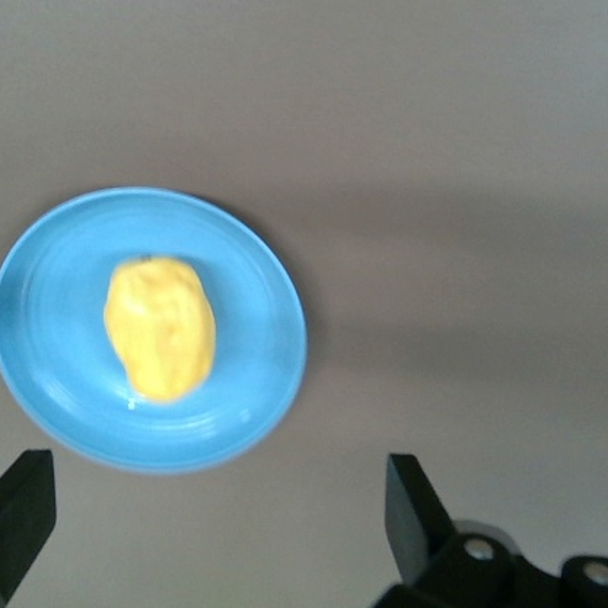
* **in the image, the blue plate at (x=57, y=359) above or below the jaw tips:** Above.
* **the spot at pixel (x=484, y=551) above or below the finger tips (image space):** Below.
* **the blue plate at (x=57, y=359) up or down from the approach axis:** Down.
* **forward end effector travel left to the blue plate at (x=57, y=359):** 20.9 cm.
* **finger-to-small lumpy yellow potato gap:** 15.8 cm.
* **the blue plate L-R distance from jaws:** Left by 12.4 cm.
